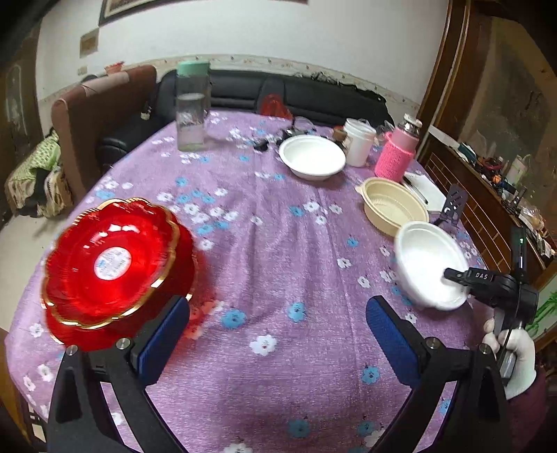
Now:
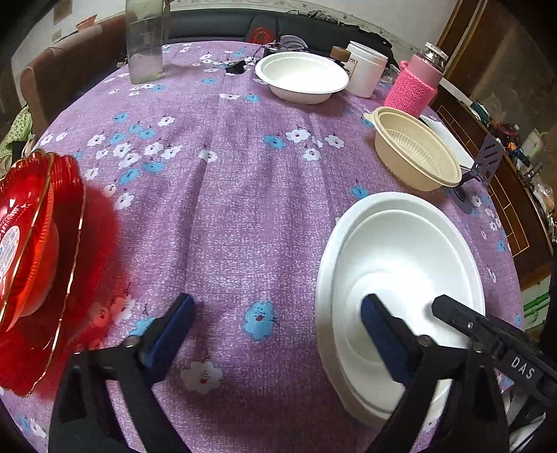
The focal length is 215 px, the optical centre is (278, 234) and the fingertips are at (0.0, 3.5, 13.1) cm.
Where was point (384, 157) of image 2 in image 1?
[370, 217]
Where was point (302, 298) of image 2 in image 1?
[319, 302]
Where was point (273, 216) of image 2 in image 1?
[300, 258]
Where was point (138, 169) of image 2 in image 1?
[211, 225]
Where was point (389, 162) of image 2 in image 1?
[373, 220]
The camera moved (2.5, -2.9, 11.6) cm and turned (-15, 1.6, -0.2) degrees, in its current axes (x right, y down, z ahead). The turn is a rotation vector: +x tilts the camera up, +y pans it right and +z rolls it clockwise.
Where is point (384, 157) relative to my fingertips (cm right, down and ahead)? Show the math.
Match in image 1: (370, 217)
Lens distortion: too large to triangulate
Estimated depth ~ 22.8 cm
Right of the camera ~ 13.0 cm
Down from the camera ~ -9.5 cm
From the fingertips = (right, down, depth) - fingertips = (13.0, -9.5, 22.8) - (0.0, 3.5, 13.1) = (13.0, -13.0, 9.7) cm
Between the fingers? no
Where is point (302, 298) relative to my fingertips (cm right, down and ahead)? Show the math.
Match in image 1: (319, 302)
Lens distortion: small
Corrected for the turn = (319, 302) rotated by (15, -1.6, 0.2) degrees = (311, 244)
Disparity in y = 244 - 298 = -54 px
Pixels from centre = 244 - 234 = 10 px
Depth = (focal length * move down - pixels from centre * move ahead) / disparity = (215 * (-2.9) - 10 * 11.6) / (-54) = (-623.5 - 116) / (-54) = -739.5 / (-54) = 13.7 cm
Right of the camera = (x - centre x) * depth / focal length = (302 - 278) * 13.7 / 215 = 1.5 cm
Down from the camera = (y - centre y) * depth / focal length = (298 - 234) * 13.7 / 215 = 4.1 cm
From the fingertips = (right, down, depth) - fingertips = (1.5, 4.1, 13.7) - (0.0, 3.5, 13.1) = (1.5, 0.6, 0.6) cm
Between the fingers? yes
